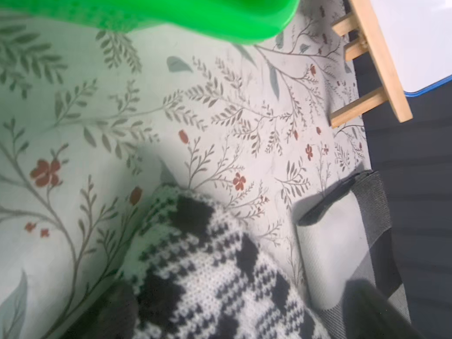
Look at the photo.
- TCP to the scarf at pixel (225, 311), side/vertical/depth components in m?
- Left: 0.005 meters / down: 0.053 meters / forward: 0.028 meters.
